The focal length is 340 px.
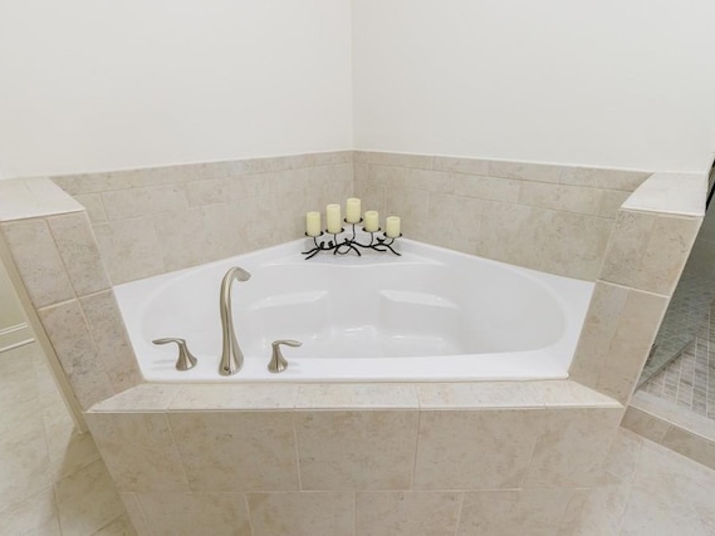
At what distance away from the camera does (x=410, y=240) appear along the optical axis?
1.76 m

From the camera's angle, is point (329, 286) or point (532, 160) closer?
point (532, 160)

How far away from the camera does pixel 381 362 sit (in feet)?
2.99

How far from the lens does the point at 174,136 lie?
130 cm

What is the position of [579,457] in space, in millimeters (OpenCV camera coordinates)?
(549, 468, 849)

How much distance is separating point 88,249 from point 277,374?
19.5 inches

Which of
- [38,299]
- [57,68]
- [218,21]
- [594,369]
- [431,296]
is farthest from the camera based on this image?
[431,296]

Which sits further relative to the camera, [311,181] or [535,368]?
[311,181]

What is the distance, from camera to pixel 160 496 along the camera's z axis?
89 cm

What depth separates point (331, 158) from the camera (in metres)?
1.75

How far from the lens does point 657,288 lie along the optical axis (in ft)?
2.31

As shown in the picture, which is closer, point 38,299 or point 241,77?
point 38,299

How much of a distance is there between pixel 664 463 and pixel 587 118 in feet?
4.15

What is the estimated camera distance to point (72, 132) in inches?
44.1

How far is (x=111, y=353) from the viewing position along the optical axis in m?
0.79

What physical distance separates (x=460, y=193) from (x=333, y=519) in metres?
1.29

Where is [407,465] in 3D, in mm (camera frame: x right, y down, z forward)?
(125, 490, 851)

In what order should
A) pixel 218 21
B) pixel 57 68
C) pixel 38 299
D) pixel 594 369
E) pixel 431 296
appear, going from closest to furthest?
pixel 38 299, pixel 594 369, pixel 57 68, pixel 218 21, pixel 431 296

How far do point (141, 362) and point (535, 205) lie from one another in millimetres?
1444

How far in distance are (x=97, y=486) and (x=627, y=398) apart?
163 centimetres

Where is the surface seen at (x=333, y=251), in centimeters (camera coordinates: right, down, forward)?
(-12, -8, 172)

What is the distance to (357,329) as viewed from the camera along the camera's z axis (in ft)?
5.58

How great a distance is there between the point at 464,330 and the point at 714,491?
0.93 meters
